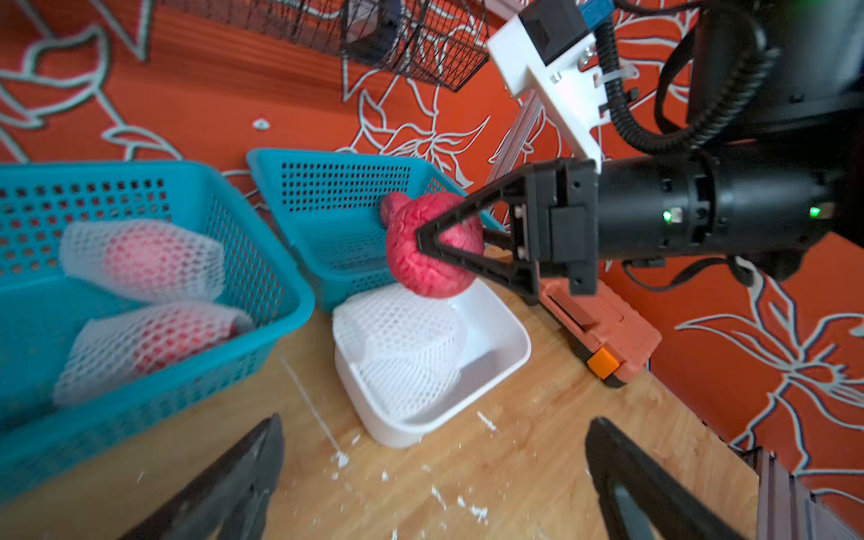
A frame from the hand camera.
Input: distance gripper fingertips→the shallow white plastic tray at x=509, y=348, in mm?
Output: 356 mm
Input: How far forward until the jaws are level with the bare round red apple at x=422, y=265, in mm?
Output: 122 mm
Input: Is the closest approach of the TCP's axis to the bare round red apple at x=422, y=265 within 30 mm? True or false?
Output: true
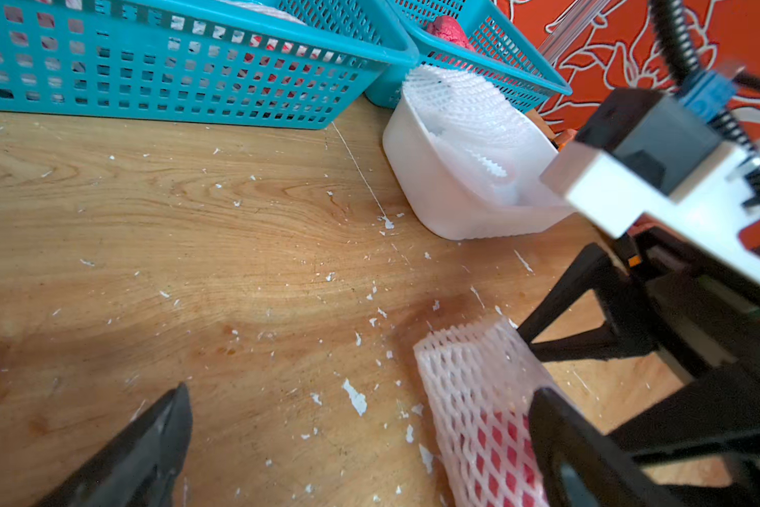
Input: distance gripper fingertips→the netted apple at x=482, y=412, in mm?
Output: 127 mm
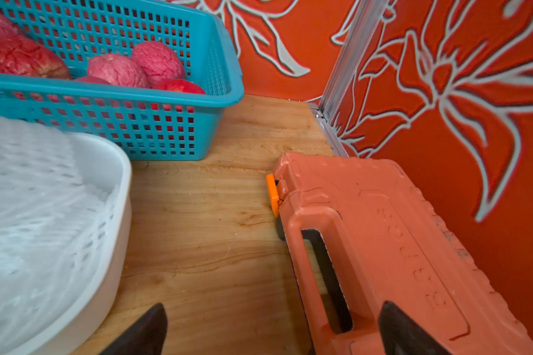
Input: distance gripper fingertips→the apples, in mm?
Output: 319 mm
